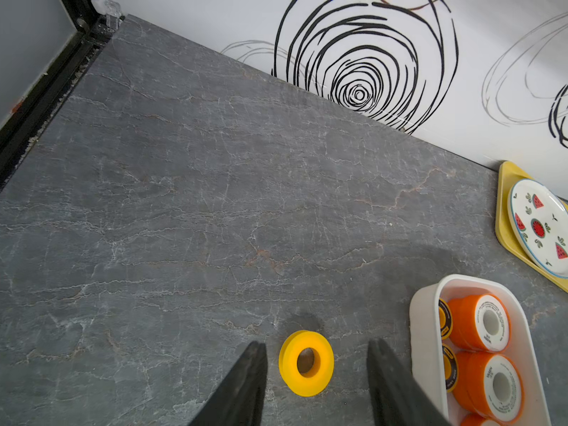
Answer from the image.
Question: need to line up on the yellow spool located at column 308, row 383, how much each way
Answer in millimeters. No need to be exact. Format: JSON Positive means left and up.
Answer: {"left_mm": 9, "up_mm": -172}

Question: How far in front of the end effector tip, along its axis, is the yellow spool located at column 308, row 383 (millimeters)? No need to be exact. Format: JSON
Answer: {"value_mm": 86}

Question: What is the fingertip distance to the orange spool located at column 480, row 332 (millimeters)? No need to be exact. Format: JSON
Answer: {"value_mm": 329}

